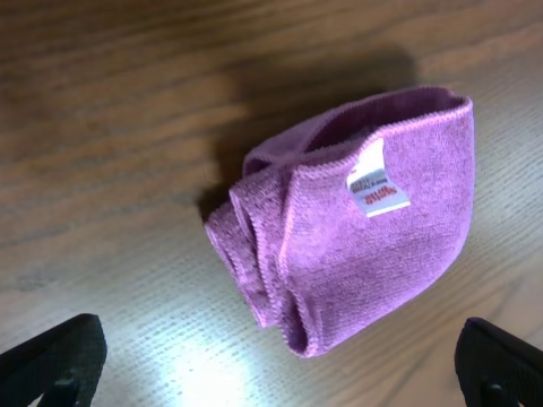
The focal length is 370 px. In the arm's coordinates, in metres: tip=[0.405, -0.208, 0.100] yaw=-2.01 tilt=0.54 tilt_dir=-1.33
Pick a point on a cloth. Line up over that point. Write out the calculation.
Cloth: pixel (353, 254)
Spot straight below the gripper: (187, 243)
Offset right in the picture ~ 0.080 m
Offset up in the picture ~ -0.005 m
Picture right, in the arm's axes = (cos(yaw), sin(yaw)) = (cos(-2.01), sin(-2.01)) = (-0.425, -0.905)
Picture up, in the arm's axes = (-sin(yaw), cos(yaw)) = (0.905, -0.425)
Move = offset right * picture right + offset up * picture up = 0.080 * (-0.425, -0.905) + (-0.005) * (0.905, -0.425) = (-0.039, -0.070) m
New position = tip + move = (0.405, -0.208) + (-0.039, -0.070) = (0.366, -0.278) m
Length of the move = sqrt((-0.039)**2 + (-0.070)**2) = 0.080 m
Lined up already (within 0.02 m)? 0.080 >= 0.02, so no
